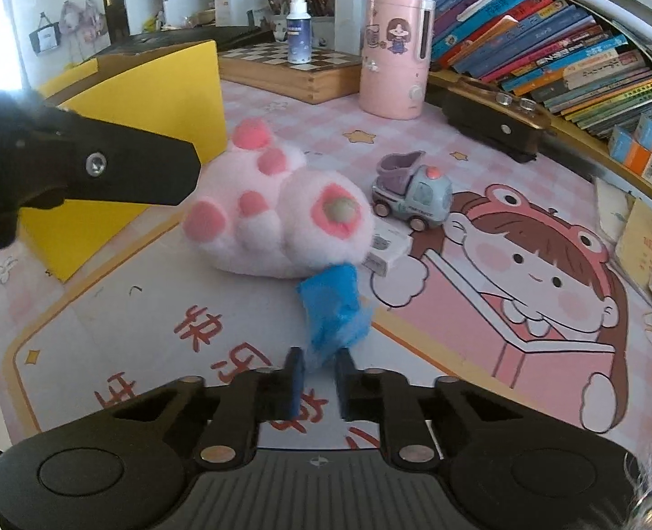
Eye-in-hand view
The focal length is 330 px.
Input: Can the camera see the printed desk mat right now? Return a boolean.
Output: True
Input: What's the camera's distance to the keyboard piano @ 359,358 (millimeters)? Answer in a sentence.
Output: I can't see the keyboard piano here.
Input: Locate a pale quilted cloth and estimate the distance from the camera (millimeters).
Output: I can't tell, because I don't see any pale quilted cloth.
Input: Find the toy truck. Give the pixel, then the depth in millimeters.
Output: 413,197, 231mm
